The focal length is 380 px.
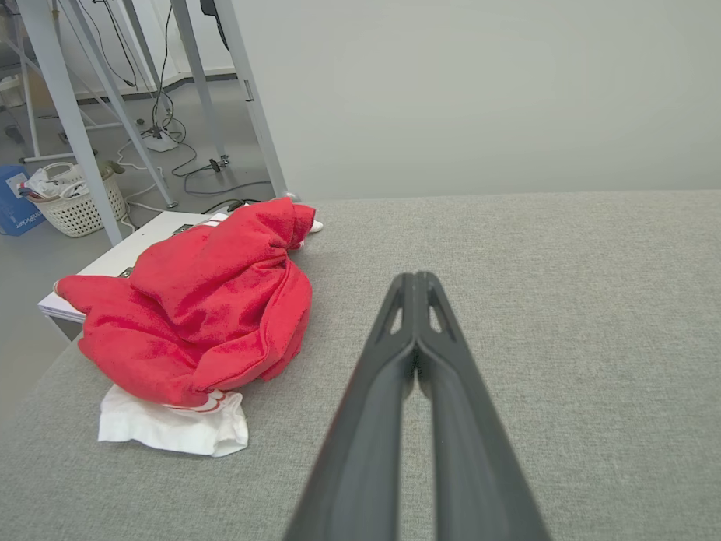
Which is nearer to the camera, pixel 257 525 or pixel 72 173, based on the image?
pixel 257 525

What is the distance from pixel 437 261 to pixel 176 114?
2.544m

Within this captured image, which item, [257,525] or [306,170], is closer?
[257,525]

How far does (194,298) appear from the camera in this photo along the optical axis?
27.8cm

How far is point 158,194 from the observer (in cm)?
145.4

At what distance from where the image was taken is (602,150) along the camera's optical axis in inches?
22.51

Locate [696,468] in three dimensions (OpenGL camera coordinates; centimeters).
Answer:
(17.8, -10.7, -18.1)

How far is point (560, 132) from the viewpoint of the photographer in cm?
57.1

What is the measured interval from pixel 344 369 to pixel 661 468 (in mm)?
194

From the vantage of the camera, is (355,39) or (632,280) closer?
(632,280)

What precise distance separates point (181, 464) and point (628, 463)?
0.259 m

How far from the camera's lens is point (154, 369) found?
0.813 feet

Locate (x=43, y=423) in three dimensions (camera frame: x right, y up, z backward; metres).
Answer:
(-0.232, -0.112, -0.293)

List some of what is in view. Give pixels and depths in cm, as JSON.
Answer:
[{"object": "garment", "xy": [201, 307], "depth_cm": 27.0}]

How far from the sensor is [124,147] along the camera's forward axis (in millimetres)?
1954

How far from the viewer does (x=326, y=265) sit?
365 millimetres

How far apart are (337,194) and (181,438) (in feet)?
1.886

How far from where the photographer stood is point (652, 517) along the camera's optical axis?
17.2cm
